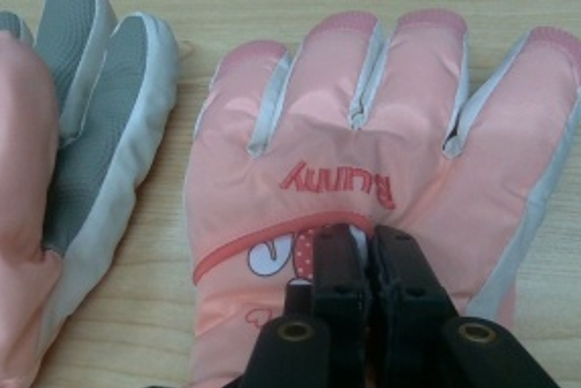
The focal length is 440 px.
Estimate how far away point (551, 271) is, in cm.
14.1
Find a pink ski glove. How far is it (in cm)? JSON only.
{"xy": [344, 137], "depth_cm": 11.6}
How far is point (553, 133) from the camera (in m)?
0.112
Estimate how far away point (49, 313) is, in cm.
13.0
